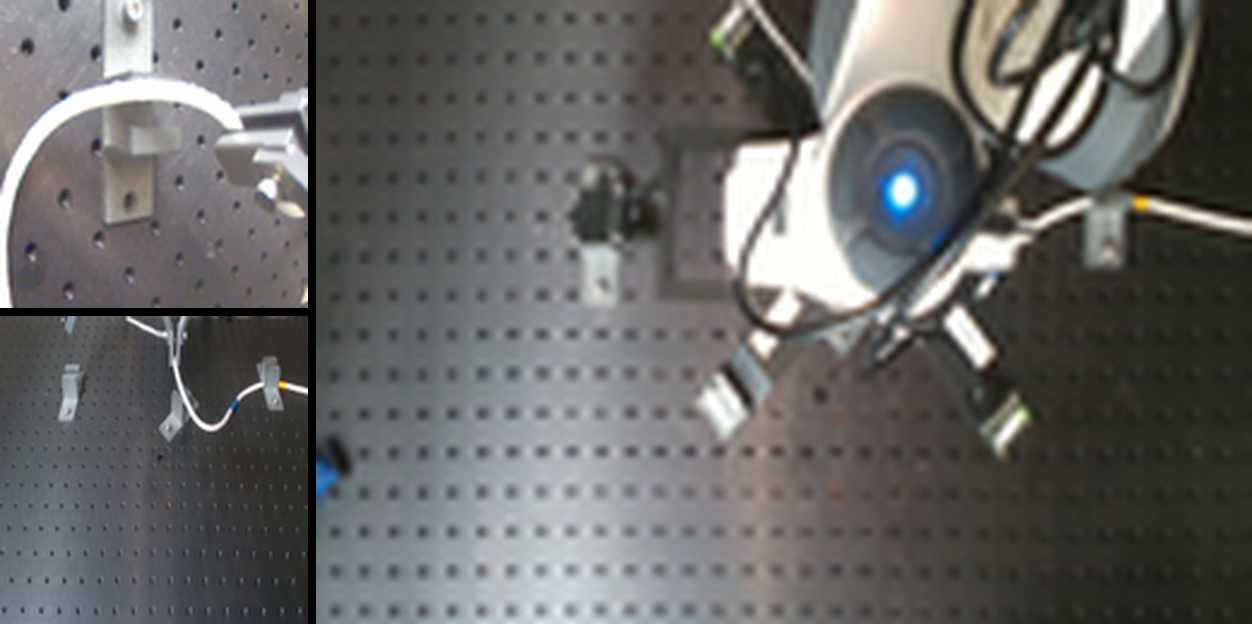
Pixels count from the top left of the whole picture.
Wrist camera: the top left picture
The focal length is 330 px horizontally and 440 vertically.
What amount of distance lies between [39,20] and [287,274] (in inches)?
10.10

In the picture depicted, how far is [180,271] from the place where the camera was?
201 millimetres

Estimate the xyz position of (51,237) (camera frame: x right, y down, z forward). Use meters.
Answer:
(-0.049, 0.030, 0.153)

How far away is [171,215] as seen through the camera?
19.5 centimetres

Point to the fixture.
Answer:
(127, 130)

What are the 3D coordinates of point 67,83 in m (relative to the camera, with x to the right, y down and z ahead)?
(-0.042, -0.026, 0.155)

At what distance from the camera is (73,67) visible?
157 mm

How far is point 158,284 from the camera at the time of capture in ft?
0.629

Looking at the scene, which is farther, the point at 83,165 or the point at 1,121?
the point at 83,165

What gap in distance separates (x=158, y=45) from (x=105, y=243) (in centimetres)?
8.8

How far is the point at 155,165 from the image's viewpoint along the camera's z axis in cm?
18.8

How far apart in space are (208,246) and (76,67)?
12.2 centimetres

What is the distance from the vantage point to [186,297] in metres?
0.205

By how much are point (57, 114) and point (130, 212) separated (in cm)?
6.4

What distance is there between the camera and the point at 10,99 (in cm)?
13.9

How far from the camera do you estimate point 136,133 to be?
0.473 ft

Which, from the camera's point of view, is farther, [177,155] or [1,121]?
[177,155]

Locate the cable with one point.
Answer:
(67, 108)
